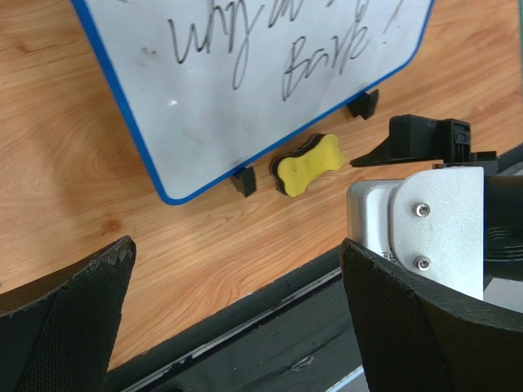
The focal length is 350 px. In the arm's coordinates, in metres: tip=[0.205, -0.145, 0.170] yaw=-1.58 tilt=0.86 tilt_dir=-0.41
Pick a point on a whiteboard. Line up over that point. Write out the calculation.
Whiteboard: at (230, 71)
Going straight down, the gripper lands at: (159, 202)
Gap right in the image ~ 0.032 m
Gap up in the image ~ 0.093 m
Image right, in the arm's axes = (cos(yaw), sin(yaw)) = (cos(-1.58), sin(-1.58)) = (-0.009, -1.000)
Image up, in the arm's axes = (-sin(yaw), cos(yaw)) = (1.000, -0.009)
Move = gap right * image right + gap up * image up = 0.032 * (-0.009, -1.000) + 0.093 * (1.000, -0.009) = (0.093, -0.033) m
New position = tip + move = (0.205, -0.145) + (0.093, -0.033) = (0.298, -0.178) m
Length of the move = sqrt(0.093**2 + (-0.033)**2) = 0.099 m
Already lined up (within 0.02 m)? 0.099 >= 0.02, so no
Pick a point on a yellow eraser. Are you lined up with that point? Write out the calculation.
Yellow eraser: at (298, 166)
Going straight down, the gripper lands at: (159, 202)
Gap right in the image ~ 0.127 m
Gap up in the image ~ 0.030 m
Image right, in the arm's axes = (cos(yaw), sin(yaw)) = (cos(-1.58), sin(-1.58)) = (-0.009, -1.000)
Image up, in the arm's axes = (-sin(yaw), cos(yaw)) = (1.000, -0.009)
Move = gap right * image right + gap up * image up = 0.127 * (-0.009, -1.000) + 0.030 * (1.000, -0.009) = (0.029, -0.127) m
New position = tip + move = (0.205, -0.145) + (0.029, -0.127) = (0.234, -0.272) m
Length of the move = sqrt(0.029**2 + (-0.127)**2) = 0.130 m
Lined up (within 0.02 m)? 0.130 >= 0.02, so no
